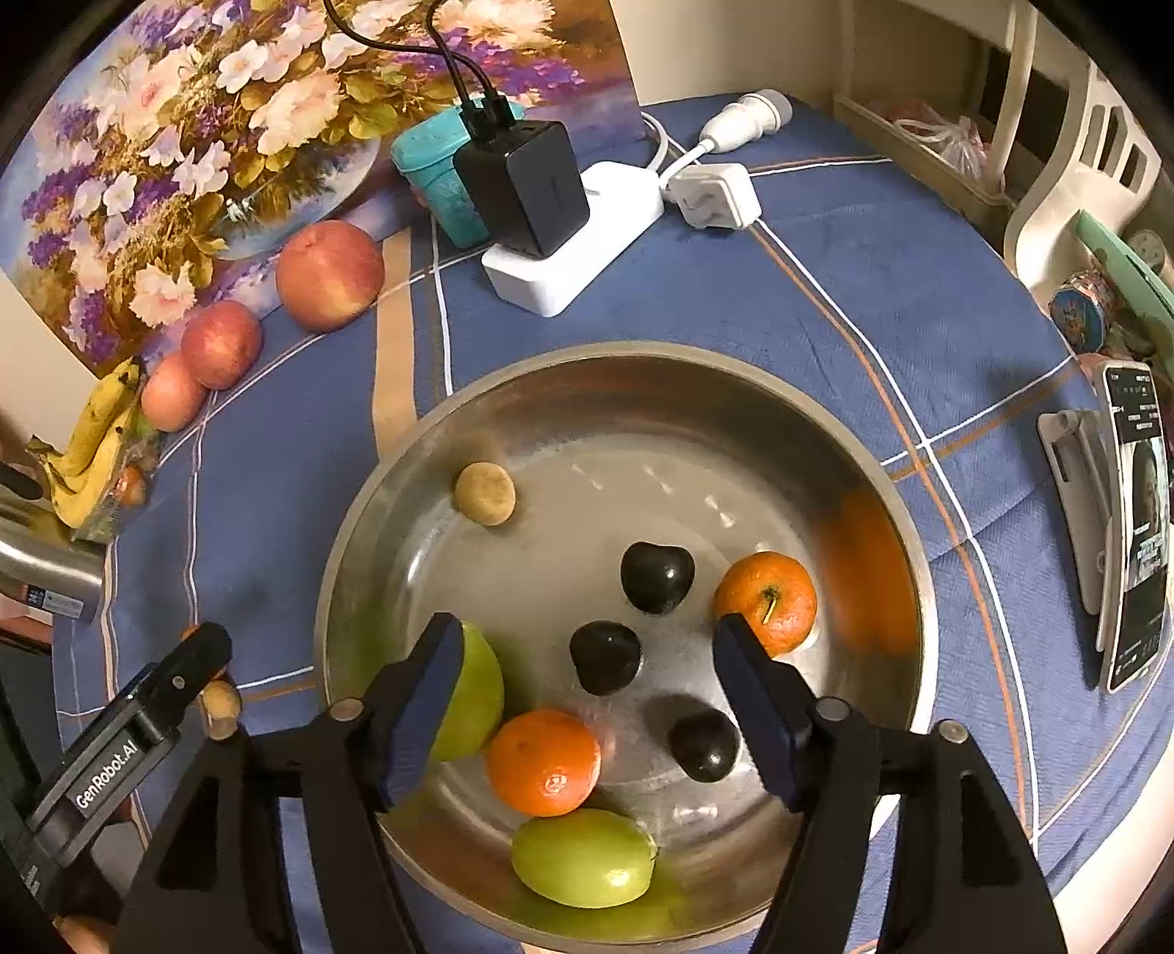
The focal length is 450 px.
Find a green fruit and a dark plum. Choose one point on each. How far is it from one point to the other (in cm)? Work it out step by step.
Green fruit: pixel (474, 698), depth ≈ 14.0 cm
Dark plum: pixel (606, 657), depth ≈ 14.4 cm
Offset in the image plane ≈ 4.7 cm
Depth offset = 14.4 - 14.0 = 0.4 cm
Distance = √(offset in the image plane² + depth offset²) = √(4.7² + 0.4²) = 4.7 cm
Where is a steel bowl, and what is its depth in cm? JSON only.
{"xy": [742, 375], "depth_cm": 15.5}
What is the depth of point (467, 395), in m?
0.18
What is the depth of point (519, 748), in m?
0.13
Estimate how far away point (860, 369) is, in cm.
17.6
